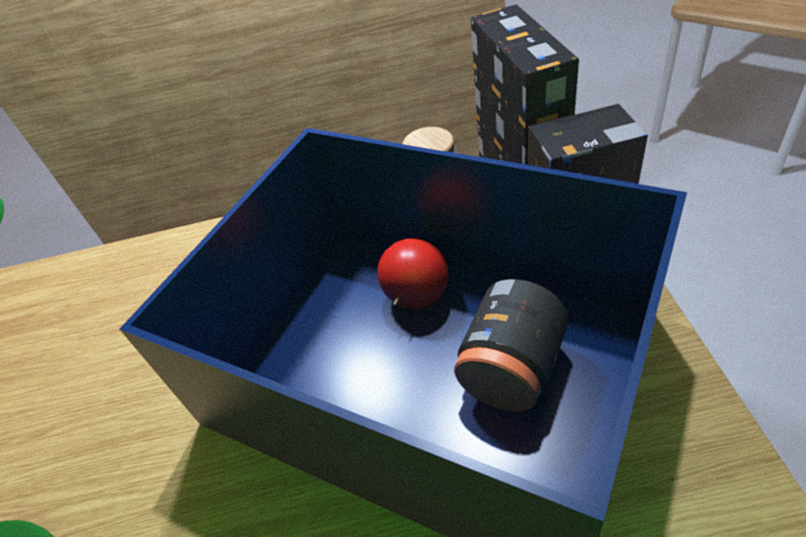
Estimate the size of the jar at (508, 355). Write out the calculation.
Actual size ≈ 12.5 cm
Edge pixels: (485, 403), (541, 287)
Size in the image = √((541 - 485)² + (403 - 287)²) = 129 px
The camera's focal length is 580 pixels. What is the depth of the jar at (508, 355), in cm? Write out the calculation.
Distance from the camera = focal length × actual size / size in the image = 580 × 12.5 / 129 = 56.2 cm
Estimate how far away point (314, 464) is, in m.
0.524
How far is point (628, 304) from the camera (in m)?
0.623
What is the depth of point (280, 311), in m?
0.687
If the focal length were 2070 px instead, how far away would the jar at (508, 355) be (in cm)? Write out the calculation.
Distance from the camera = focal length × actual size / size in the image = 2070 × 12.5 / 129 = 200.6 cm
